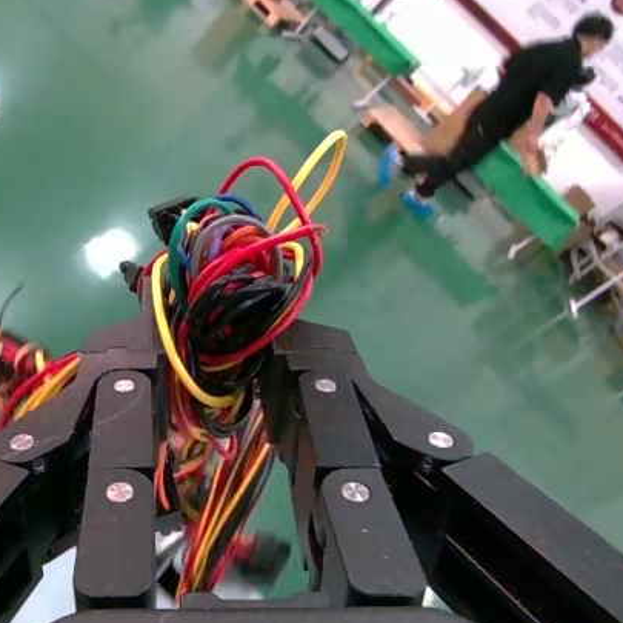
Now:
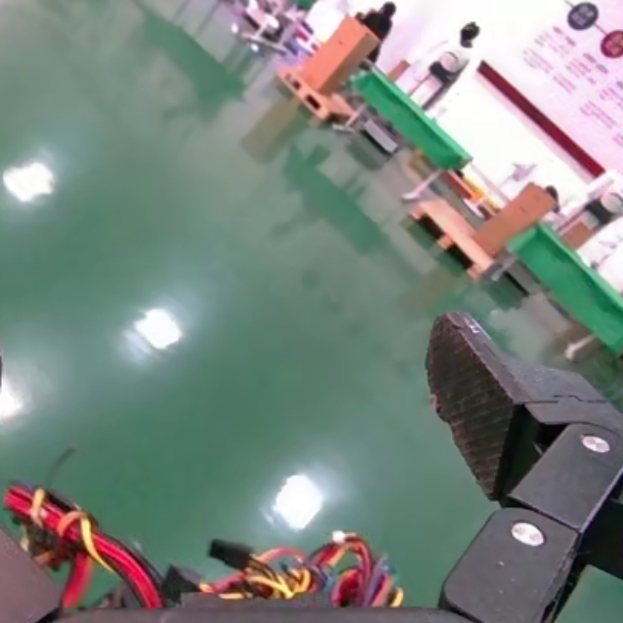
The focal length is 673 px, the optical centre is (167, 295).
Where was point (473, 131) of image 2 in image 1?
[422, 35]
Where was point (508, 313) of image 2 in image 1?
[455, 217]
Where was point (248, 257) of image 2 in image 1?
[199, 168]
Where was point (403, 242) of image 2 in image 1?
[354, 150]
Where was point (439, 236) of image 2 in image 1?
[388, 143]
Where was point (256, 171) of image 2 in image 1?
[206, 82]
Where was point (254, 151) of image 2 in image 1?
[204, 61]
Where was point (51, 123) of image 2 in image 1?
out of view
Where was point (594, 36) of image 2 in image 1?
out of view
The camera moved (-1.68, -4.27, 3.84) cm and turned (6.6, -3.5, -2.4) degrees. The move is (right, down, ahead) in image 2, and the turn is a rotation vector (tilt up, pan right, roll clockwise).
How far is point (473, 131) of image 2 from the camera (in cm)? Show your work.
Match in image 1: (422, 35)
Lens distortion: small
With the camera's turn undone = (422, 35) rotated by (-6.6, 3.5, 2.4) degrees = (469, 127)
Shift in x = 469 - 473 = -4 px, too small to triangulate
Estimated depth ≈ 583.7 cm
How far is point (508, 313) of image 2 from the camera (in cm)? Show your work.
Match in image 1: (455, 217)
Lens distortion: small
With the camera's turn undone = (455, 217) rotated by (-6.6, 3.5, 2.4) degrees = (505, 307)
Shift in y = 307 - 313 = -6 px, too small to triangulate
Estimated depth ≈ 485.4 cm
